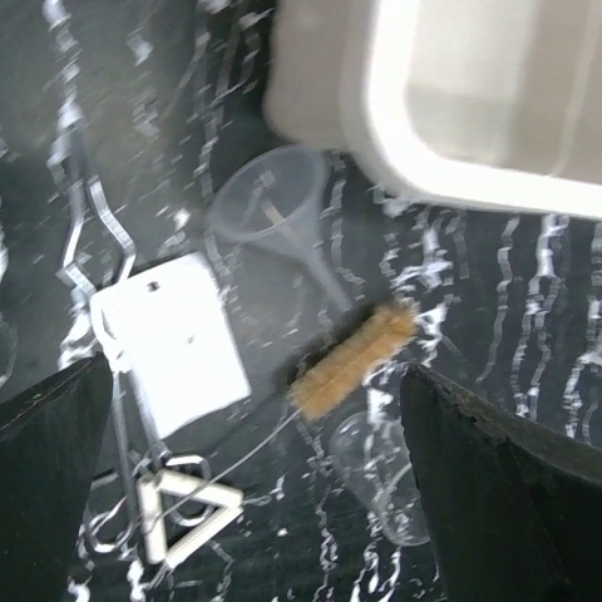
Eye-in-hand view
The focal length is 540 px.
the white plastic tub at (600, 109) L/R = Right
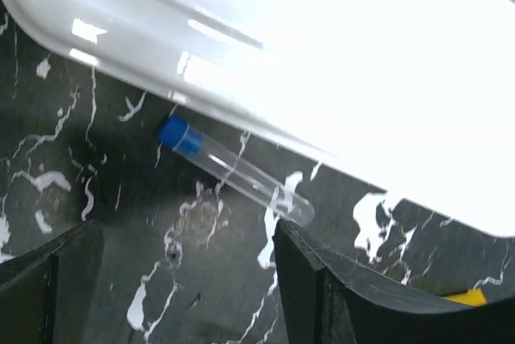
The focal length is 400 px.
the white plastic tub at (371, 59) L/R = Right
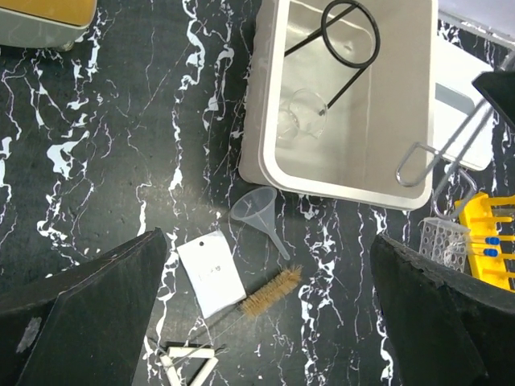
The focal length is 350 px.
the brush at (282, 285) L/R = Right
